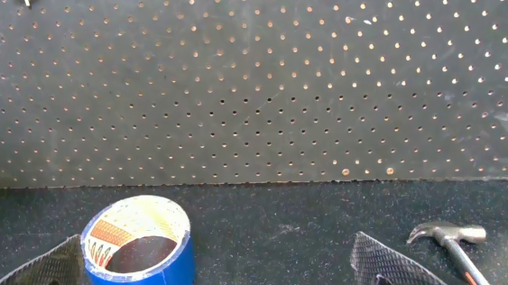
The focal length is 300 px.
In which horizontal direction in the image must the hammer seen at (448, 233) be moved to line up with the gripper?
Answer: left
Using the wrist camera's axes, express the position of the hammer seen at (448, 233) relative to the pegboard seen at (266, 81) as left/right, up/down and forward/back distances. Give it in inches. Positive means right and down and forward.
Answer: [6.2, 5.8, -2.0]
